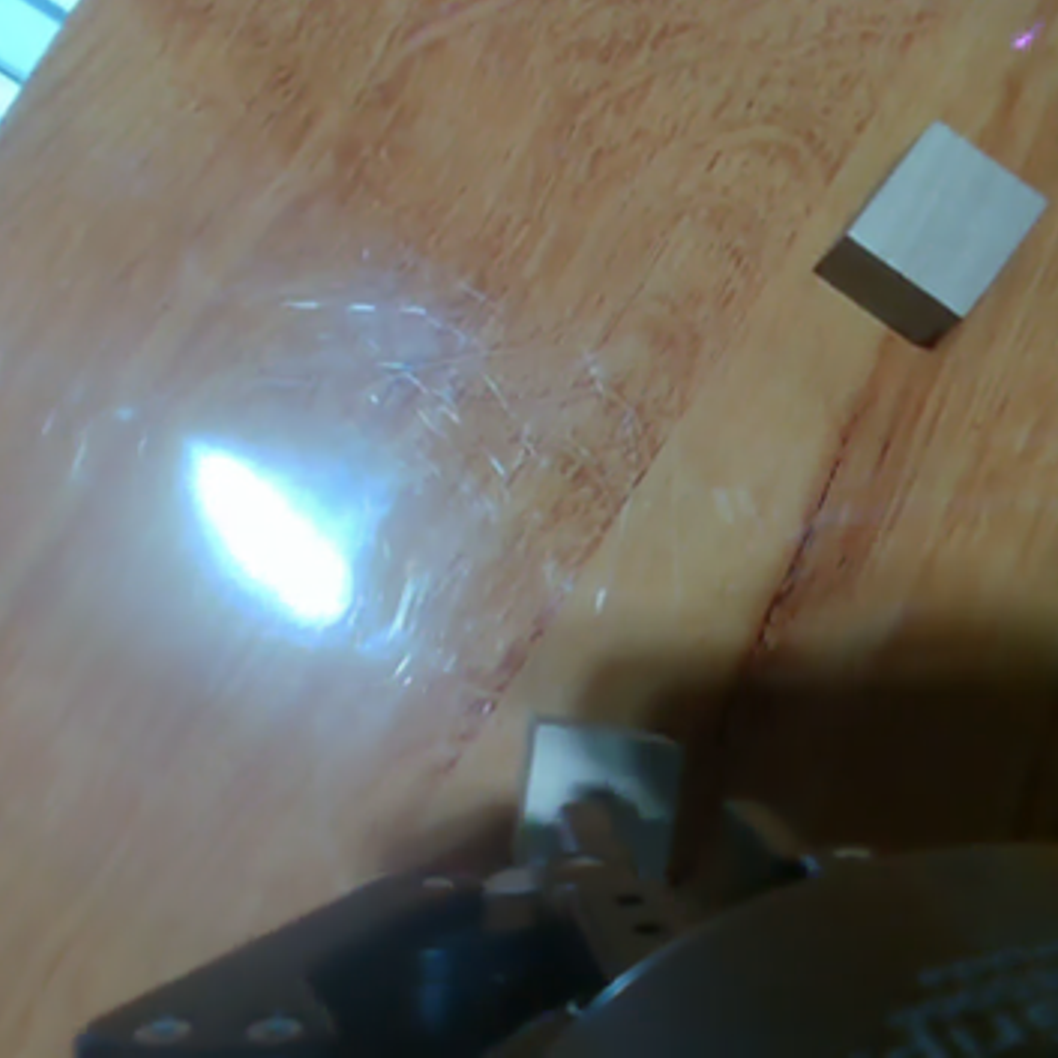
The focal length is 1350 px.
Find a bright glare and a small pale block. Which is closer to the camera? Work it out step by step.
Bright glare: at (286, 558), depth ≈ 30.4 cm
Small pale block: at (918, 259), depth ≈ 27.6 cm
Comparison: 27.6 < 30.4
Closer to the camera: small pale block
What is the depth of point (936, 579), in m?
0.30
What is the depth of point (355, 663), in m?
0.30
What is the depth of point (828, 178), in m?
0.31
